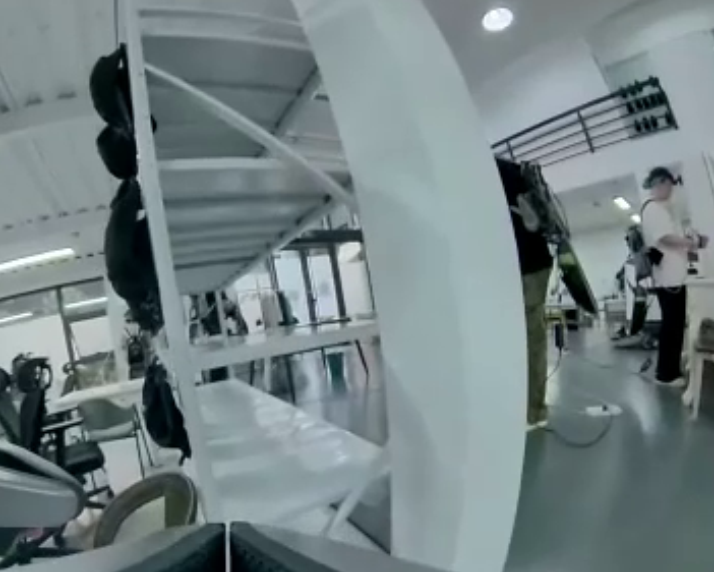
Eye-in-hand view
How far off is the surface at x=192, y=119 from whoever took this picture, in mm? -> 898 millimetres
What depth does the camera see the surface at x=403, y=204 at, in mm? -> 663 millimetres
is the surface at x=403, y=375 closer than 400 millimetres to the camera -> no
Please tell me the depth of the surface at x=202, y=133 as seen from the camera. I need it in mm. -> 990 millimetres
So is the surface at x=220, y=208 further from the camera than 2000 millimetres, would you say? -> no
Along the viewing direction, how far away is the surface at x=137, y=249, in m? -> 0.497 metres
